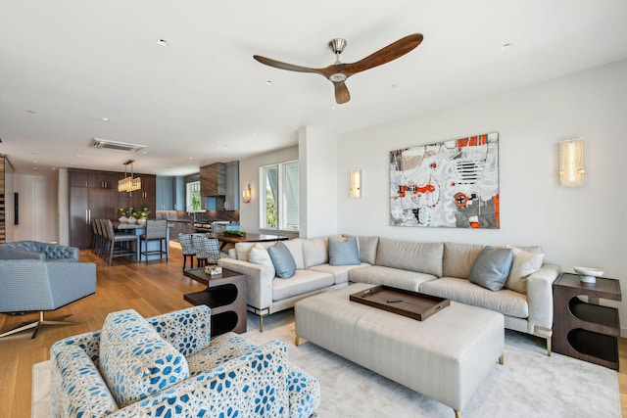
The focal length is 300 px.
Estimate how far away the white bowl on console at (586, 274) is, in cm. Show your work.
Opposite edges: (573, 269), (604, 273)
True size ≈ 28.1 cm
Size in the image = √((604 - 573)² + (273 - 269)²) = 31 px
Distance from the camera = focal length · true size / size in the image = 300 · 28.1 / 31 = 271.9 cm
